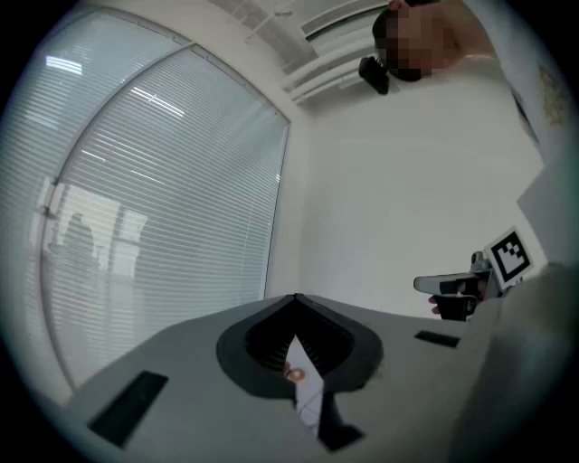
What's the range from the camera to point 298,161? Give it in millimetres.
1091 millimetres
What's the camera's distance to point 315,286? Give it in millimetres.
869 millimetres
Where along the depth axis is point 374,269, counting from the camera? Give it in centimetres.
67.6 centimetres
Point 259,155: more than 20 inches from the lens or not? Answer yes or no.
Yes
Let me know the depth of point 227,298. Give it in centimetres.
60.7 centimetres
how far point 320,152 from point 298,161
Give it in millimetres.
233 millimetres
